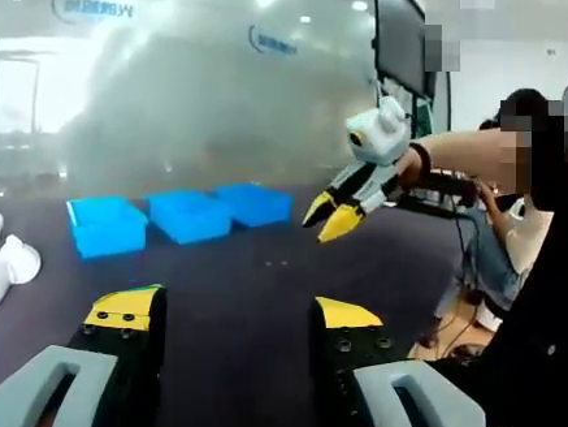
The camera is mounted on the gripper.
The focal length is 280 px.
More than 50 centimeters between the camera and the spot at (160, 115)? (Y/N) Y
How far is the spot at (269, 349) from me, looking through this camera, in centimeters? I'd estimate 25.0 centimeters.
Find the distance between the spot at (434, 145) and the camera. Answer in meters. Its depth is about 0.370 meters.
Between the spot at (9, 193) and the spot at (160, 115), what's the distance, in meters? About 0.475 meters.
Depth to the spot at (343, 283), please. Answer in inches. 15.7 inches.
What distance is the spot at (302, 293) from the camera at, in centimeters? Around 36.3 centimeters.
